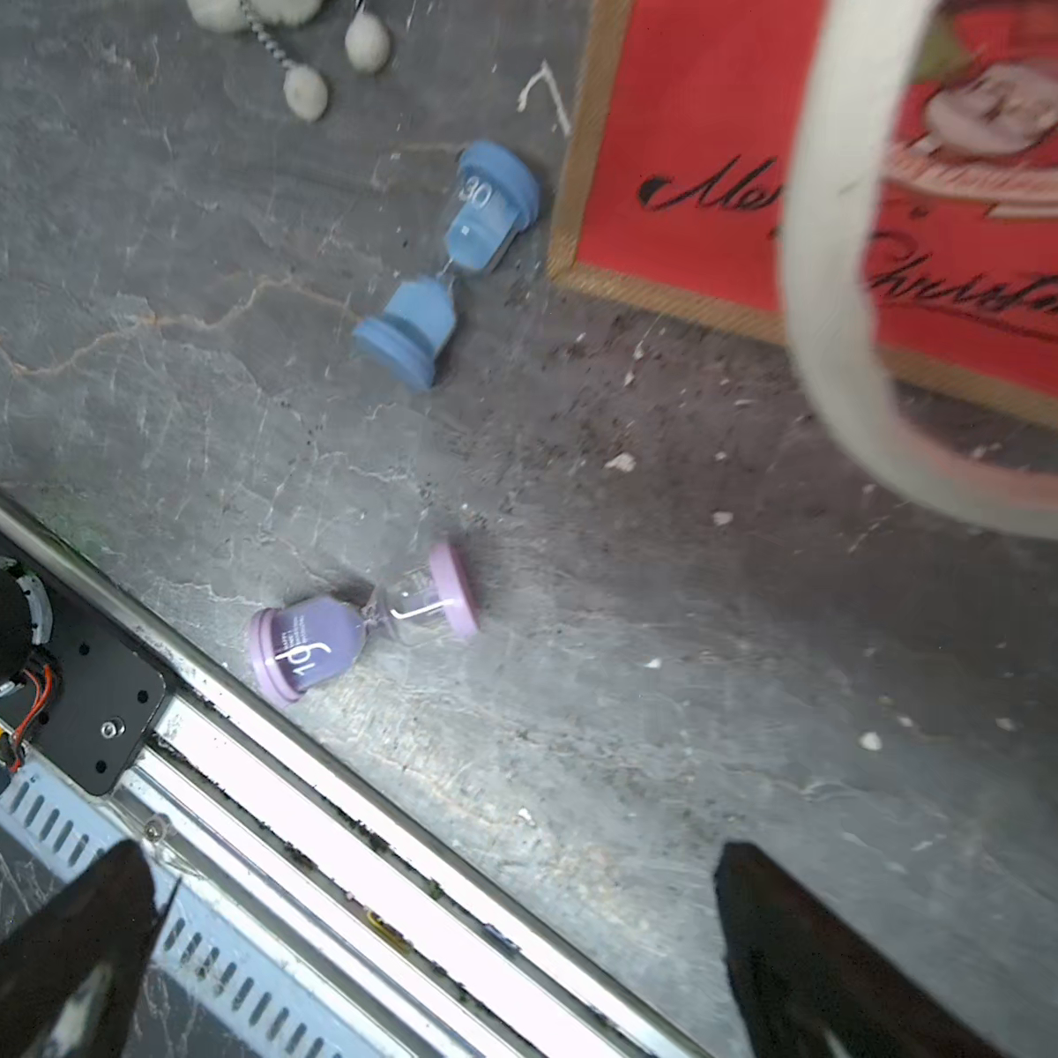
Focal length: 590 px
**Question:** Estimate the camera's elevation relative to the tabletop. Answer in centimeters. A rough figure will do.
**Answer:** Approx. 29 centimeters

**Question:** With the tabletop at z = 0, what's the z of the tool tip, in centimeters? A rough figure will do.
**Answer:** Approx. 20 centimeters

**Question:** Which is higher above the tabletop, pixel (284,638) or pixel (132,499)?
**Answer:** Pixel (284,638)

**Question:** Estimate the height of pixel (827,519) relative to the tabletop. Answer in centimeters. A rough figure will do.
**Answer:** Approx. 0 centimeters

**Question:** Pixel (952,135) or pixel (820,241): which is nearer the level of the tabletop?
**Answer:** Pixel (952,135)

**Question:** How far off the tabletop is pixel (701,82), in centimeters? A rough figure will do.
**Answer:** Approx. 10 centimeters

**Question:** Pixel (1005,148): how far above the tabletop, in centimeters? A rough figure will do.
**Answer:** Approx. 10 centimeters

